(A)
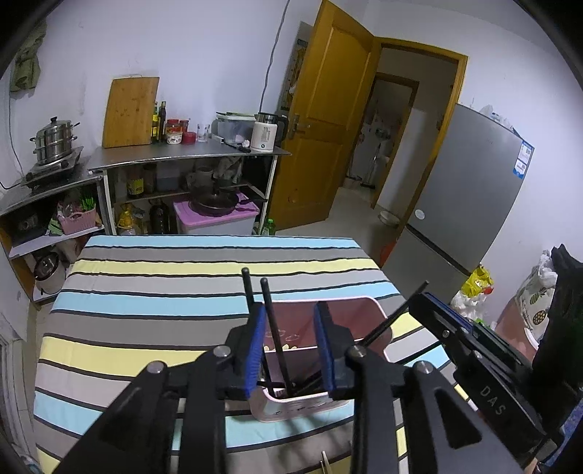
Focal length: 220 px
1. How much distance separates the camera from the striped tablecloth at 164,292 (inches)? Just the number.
13.5
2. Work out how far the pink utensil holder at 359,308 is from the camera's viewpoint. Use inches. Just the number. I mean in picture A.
10.2
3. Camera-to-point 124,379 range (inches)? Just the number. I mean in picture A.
8.0
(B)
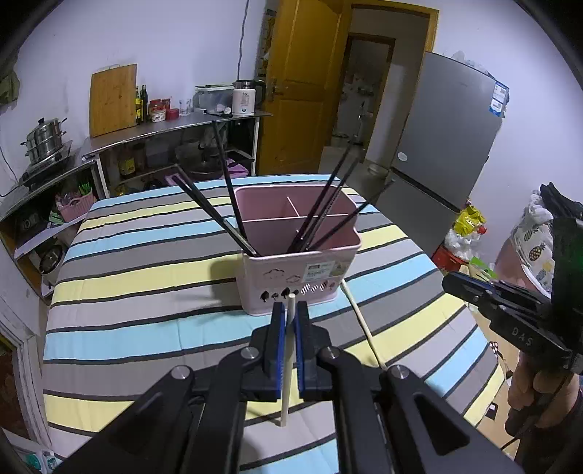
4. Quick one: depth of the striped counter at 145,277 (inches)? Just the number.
11.8
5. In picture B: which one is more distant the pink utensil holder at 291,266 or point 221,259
point 221,259
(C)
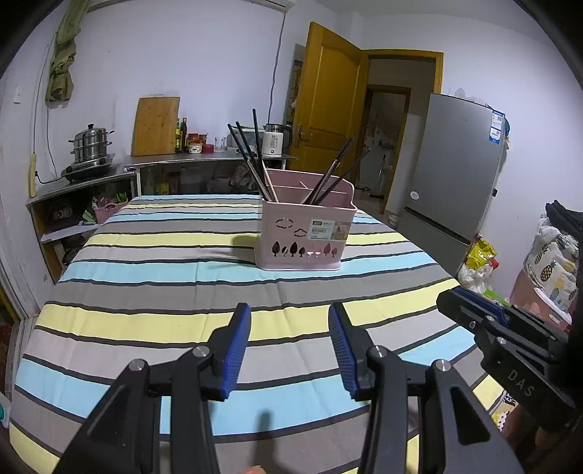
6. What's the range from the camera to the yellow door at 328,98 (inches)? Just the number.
61.4
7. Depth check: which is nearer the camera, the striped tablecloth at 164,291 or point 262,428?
point 262,428
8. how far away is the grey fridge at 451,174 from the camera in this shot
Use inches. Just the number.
36.9
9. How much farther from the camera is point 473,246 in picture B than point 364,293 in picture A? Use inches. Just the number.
23.7
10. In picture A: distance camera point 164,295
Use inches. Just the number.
13.4
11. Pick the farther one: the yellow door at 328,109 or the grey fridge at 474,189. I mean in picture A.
yellow door
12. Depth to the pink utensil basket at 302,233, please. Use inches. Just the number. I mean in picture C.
13.0
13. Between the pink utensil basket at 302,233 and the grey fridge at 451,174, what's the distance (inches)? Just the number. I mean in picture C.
44.7
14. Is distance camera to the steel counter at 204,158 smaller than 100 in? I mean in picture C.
yes
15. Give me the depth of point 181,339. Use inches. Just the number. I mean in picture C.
8.3
